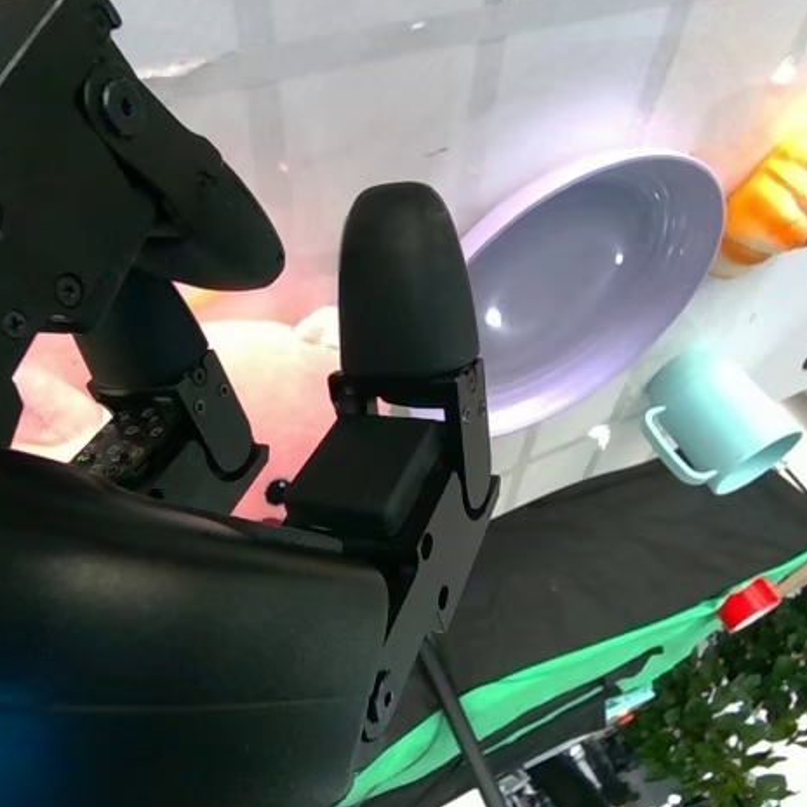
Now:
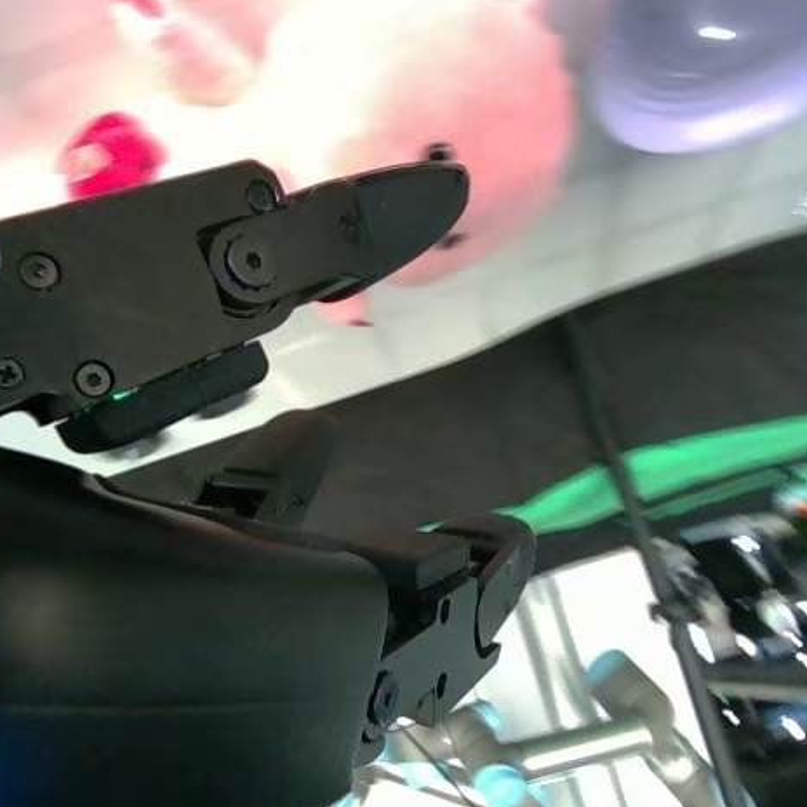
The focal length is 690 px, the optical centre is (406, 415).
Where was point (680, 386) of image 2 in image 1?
[501, 621]
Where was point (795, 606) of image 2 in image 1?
out of view
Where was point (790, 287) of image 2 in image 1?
[579, 518]
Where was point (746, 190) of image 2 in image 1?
[535, 455]
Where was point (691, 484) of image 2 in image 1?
[524, 715]
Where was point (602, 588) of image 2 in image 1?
out of view
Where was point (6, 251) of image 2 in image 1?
on the gripper
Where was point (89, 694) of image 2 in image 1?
on the gripper
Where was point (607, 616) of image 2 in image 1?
out of view
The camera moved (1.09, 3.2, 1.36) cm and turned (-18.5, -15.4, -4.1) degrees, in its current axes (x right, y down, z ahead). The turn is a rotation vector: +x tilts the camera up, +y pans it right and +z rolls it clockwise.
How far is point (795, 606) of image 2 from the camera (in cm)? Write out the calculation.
Match in image 1: out of view, so can't triangulate
Depth: about 254.2 cm
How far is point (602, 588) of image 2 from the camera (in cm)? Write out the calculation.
Match in image 1: out of view, so can't triangulate
Depth: about 141.5 cm
